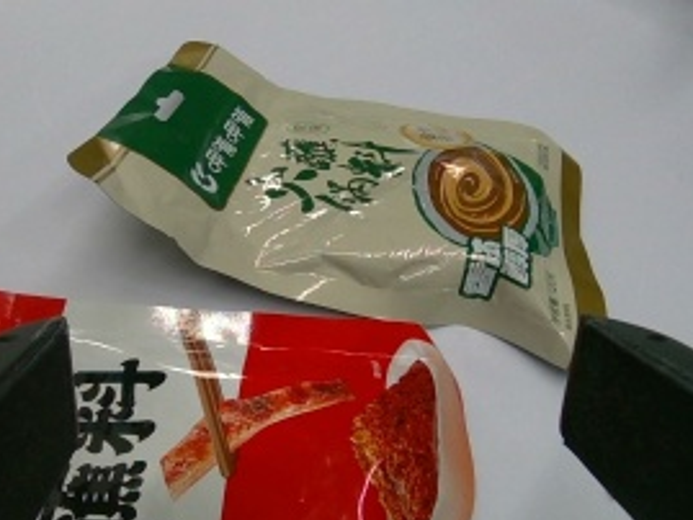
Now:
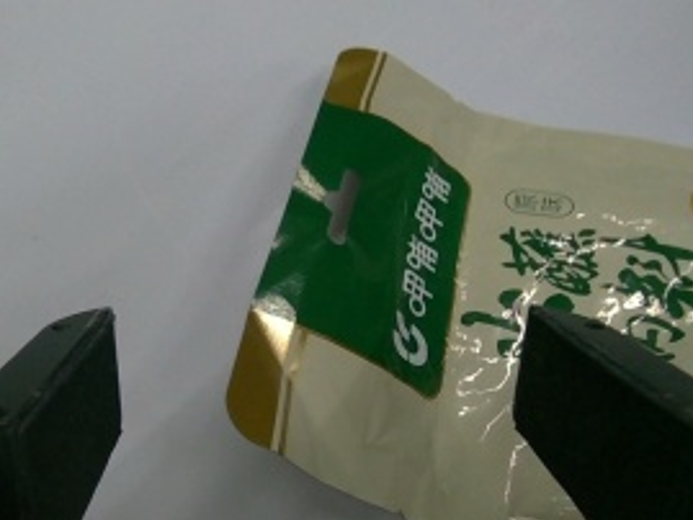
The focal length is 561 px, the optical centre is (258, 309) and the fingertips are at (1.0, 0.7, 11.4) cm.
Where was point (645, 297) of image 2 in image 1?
[362, 169]
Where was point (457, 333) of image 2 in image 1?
[241, 186]
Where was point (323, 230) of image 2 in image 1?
[152, 113]
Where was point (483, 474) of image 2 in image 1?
[243, 249]
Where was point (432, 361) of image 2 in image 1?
[220, 194]
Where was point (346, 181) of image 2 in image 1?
[174, 95]
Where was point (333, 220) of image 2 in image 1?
[160, 110]
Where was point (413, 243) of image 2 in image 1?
[219, 139]
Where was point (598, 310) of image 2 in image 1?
[333, 176]
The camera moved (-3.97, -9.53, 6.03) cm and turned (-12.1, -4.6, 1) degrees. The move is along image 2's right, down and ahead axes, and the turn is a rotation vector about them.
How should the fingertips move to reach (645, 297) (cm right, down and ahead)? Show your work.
In image 1: (362, 169)
Lens distortion: small
Corrected for the turn = (362, 169) rotated by (12.1, 4.6, -1) degrees = (416, 27)
Shift in y = 27 − 297 = -270 px
Pixels from centre = 27 − 309 = -282 px
Depth = (focal length × move down − pixels from centre × move ahead) / shift = (561 × (-9.53) − (-282) × 6.03) / (-270) = (-5346.33 − (-1700.46)) / (-270) = -3645.87 / (-270) = 13.5 cm
Right of the camera = (x − centre x) × depth / focal length = (645 − 258) × 13.5 / 561 = 9.3 cm
Down from the camera = (y − centre y) × depth / focal length = (297 − 309) × 13.5 / 561 = -0.3 cm
Offset = (right, down, depth) − fingertips = (9.3, -0.3, 13.5) − (1.0, 0.7, 11.4) = (8.3, -1.0, 2.1) cm
Between the fingers? no
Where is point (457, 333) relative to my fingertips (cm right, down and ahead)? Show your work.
In image 1: (241, 186)
Lens distortion: small
Corrected for the turn = (241, 186) rotated by (12.1, 4.6, -1) degrees = (283, 53)
Shift in y = 53 − 333 = -280 px
Pixels from centre = 53 − 309 = -256 px
Depth = (focal length × move down − pixels from centre × move ahead) / shift = (561 × (-9.53) − (-256) × 6.03) / (-280) = (-5346.33 − (-1543.68)) / (-280) = -3802.65 / (-280) = 13.6 cm
Right of the camera = (x − centre x) × depth / focal length = (457 − 258) × 13.6 / 561 = 4.8 cm
Down from the camera = (y − centre y) × depth / focal length = (333 − 309) × 13.6 / 561 = 0.6 cm
Offset = (right, down, depth) − fingertips = (4.8, 0.6, 13.6) − (1.0, 0.7, 11.4) = (3.8, -0.1, 2.2) cm
Between the fingers? no
